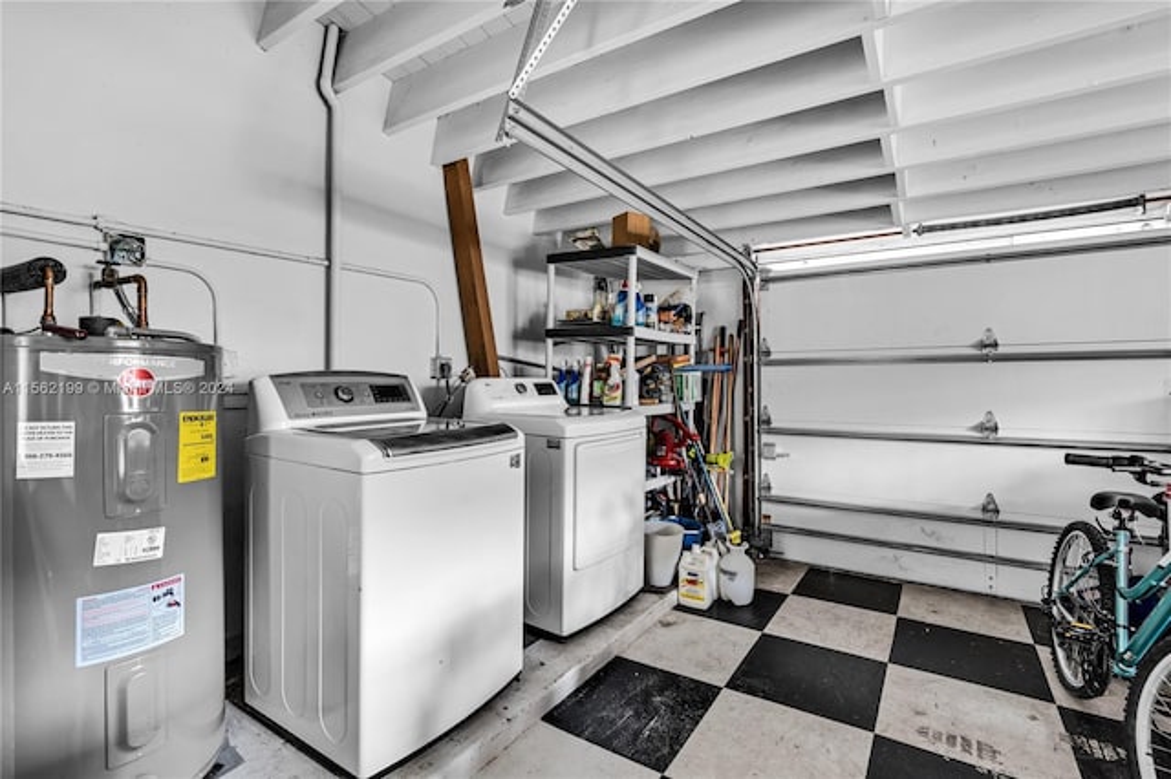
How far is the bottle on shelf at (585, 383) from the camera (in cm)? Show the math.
Endpoints: (587, 355), (585, 405)
Physical span ≈ 31.3 cm
Span in pixels = sqrt((587 - 585)^2 + (405 - 355)^2) = 50 px
Focal length ≈ 540 px
Depth = focal length * physical span / span in pixels = 540 * 31.3 / 50 = 338.0 cm
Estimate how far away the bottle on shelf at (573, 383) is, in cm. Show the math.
Endpoints: (577, 360), (573, 406)
Physical span ≈ 29.6 cm
Span in pixels = sqrt((577 - 573)^2 + (406 - 360)^2) = 46 px
Depth = focal length * physical span / span in pixels = 540 * 29.6 / 46 = 347.5 cm
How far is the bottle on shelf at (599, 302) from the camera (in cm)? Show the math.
Endpoints: (603, 277), (599, 322)
Physical span ≈ 27.6 cm
Span in pixels = sqrt((603 - 599)^2 + (322 - 277)^2) = 45 px
Depth = focal length * physical span / span in pixels = 540 * 27.6 / 45 = 331.2 cm
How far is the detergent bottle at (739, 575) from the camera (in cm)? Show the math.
Endpoints: (736, 544), (736, 606)
Physical span ≈ 34.1 cm
Span in pixels = 606 - 544 = 62 px
Depth = focal length * physical span / span in pixels = 540 * 34.1 / 62 = 297.0 cm
